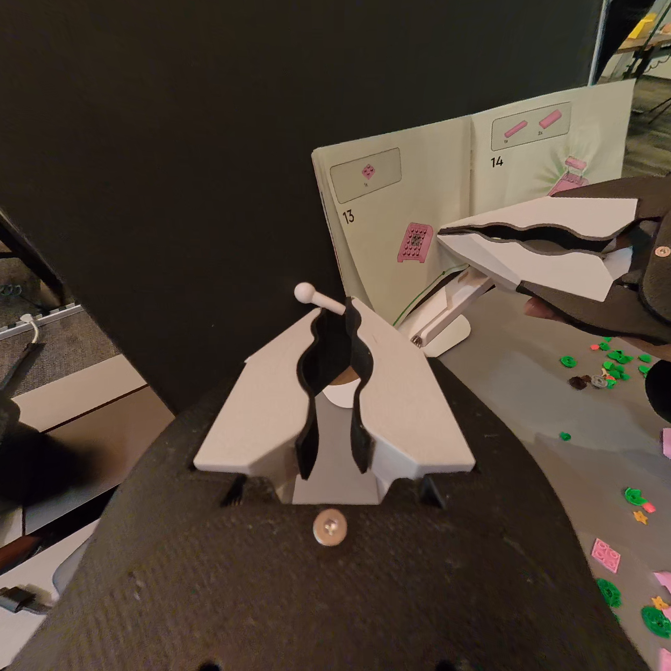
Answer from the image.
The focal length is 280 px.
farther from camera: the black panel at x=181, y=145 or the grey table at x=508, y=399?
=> The grey table.
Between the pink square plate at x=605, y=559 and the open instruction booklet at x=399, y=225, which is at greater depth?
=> The pink square plate.
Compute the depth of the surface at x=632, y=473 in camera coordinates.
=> 11 inches.
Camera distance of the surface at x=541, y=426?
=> 12 inches.
